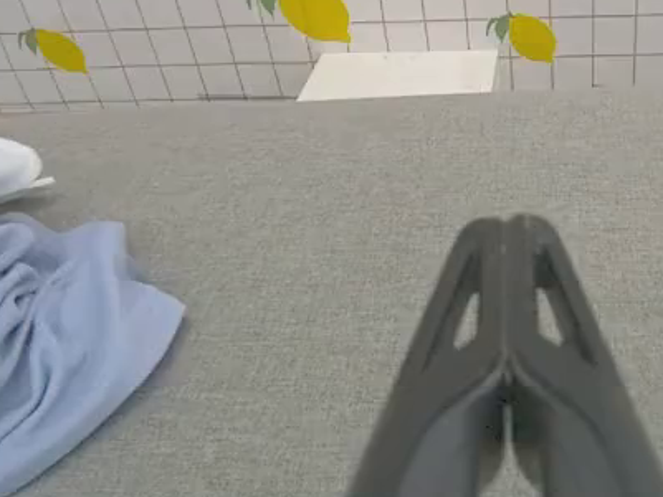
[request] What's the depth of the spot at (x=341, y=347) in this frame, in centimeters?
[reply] About 29.8 centimetres
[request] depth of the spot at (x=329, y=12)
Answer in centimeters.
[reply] About 95.5 centimetres
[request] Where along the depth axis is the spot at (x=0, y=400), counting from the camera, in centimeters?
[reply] About 28.3 centimetres
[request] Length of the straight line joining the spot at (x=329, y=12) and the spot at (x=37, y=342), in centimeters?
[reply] About 73.8 centimetres
